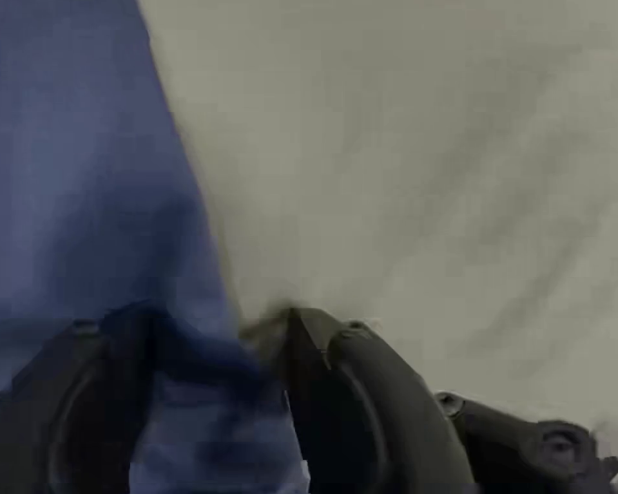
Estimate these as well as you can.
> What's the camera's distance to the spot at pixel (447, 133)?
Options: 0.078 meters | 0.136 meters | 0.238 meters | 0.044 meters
0.136 meters
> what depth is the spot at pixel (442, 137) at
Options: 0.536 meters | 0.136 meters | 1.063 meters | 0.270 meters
0.136 meters
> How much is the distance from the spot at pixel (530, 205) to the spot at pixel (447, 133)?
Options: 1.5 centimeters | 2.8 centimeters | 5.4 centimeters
5.4 centimeters
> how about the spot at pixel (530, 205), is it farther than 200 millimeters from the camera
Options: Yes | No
No
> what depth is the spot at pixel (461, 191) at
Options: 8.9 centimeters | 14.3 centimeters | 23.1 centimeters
14.3 centimeters
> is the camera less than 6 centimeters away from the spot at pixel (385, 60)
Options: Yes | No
No
